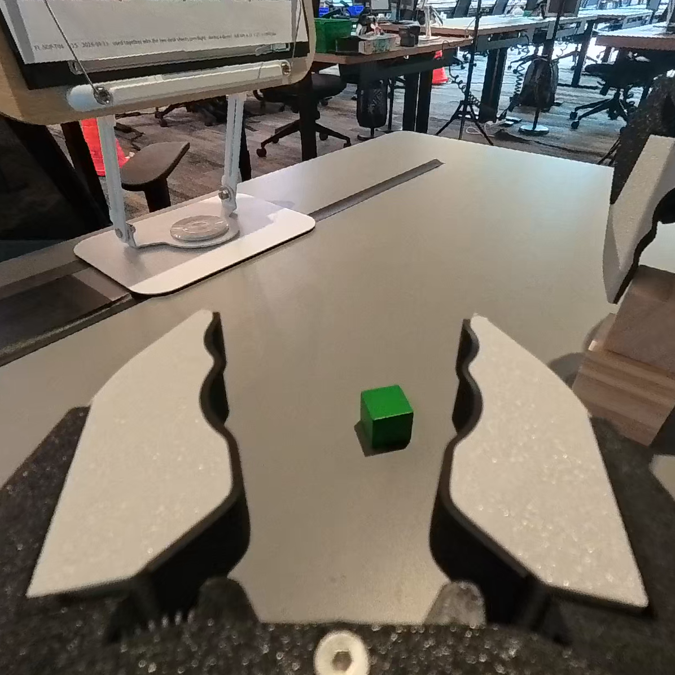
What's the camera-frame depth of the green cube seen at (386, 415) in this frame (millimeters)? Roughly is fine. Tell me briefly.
Roughly 257 millimetres.
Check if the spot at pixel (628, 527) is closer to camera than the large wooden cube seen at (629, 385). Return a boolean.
true
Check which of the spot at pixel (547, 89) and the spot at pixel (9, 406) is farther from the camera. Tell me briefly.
Probably the spot at pixel (547, 89).
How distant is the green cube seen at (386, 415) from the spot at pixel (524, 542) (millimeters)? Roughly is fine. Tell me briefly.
About 193 millimetres.
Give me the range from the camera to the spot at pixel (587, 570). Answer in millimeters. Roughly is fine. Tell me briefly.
The depth is 61 millimetres.
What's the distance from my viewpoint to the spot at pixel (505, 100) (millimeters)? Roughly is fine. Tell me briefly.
The camera is 4717 millimetres from the spot at pixel (505, 100).
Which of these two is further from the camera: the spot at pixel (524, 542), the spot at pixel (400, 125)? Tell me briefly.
The spot at pixel (400, 125) sits farther back.
